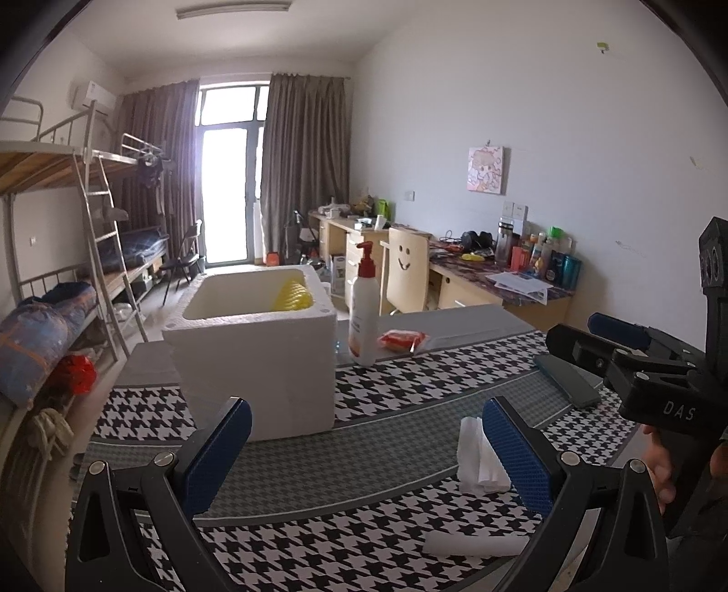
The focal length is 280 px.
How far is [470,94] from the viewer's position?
134.2 centimetres

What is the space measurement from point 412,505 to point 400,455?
69mm

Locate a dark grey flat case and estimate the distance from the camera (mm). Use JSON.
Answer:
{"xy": [567, 380], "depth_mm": 409}

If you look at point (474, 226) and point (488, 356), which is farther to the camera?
point (474, 226)

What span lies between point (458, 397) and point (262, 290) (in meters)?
0.332

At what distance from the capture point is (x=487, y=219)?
152.4 centimetres

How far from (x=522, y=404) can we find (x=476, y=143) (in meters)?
1.706

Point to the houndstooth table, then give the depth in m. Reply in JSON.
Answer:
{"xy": [410, 387], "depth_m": 0.418}

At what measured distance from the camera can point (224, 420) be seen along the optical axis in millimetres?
85

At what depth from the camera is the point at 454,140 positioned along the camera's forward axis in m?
1.615

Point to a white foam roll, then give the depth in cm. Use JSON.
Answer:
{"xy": [473, 544], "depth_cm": 18.3}

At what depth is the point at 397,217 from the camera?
2522mm

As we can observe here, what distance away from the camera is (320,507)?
0.231 metres

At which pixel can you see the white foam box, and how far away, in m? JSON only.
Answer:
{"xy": [255, 355], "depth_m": 0.250}

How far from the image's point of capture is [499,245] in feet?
4.078

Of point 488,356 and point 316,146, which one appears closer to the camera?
point 488,356

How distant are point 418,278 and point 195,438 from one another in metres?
1.240

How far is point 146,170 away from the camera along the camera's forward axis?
1.801 metres

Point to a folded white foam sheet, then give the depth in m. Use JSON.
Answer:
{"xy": [480, 460], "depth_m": 0.277}

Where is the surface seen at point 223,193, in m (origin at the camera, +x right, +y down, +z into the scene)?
(-1.931, -1.665, 3.166)

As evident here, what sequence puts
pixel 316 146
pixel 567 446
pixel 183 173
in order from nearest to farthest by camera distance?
pixel 567 446, pixel 183 173, pixel 316 146

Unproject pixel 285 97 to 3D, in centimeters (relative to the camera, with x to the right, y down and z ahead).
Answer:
(-107.0, -290.5, 275.6)
